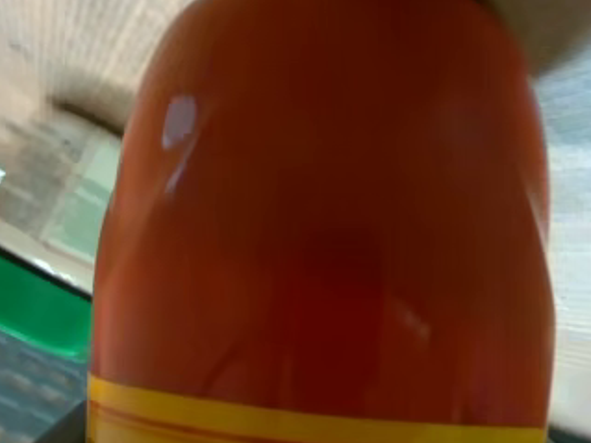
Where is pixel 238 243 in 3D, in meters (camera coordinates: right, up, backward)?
(-0.006, -0.002, -0.063)

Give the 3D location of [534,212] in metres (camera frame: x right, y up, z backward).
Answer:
(0.029, 0.001, -0.072)

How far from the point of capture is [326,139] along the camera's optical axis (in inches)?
2.51

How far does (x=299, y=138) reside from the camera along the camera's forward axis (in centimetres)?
6.4

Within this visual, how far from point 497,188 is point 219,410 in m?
0.039

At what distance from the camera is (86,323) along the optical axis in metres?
0.235

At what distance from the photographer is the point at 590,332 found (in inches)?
7.50

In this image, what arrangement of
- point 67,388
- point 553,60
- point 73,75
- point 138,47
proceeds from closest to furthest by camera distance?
point 553,60 < point 138,47 < point 73,75 < point 67,388

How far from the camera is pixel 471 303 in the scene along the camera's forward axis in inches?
2.51

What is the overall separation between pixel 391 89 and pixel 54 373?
574 millimetres

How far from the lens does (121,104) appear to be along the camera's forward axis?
206mm

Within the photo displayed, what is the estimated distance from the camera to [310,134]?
6.4 centimetres

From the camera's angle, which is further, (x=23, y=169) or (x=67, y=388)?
(x=67, y=388)

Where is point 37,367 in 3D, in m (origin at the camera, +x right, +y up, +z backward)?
(-0.237, -0.134, -0.557)

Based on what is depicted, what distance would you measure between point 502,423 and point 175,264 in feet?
0.128

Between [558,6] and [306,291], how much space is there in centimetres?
5.0

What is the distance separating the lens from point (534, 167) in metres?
0.075

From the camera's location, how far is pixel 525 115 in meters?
0.075

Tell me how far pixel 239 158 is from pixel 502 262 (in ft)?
0.102

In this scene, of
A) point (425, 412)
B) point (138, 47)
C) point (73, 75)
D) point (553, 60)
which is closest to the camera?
point (425, 412)

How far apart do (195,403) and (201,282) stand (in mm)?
12

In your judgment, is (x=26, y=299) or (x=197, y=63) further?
(x=26, y=299)

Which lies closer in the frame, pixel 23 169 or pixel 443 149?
pixel 443 149
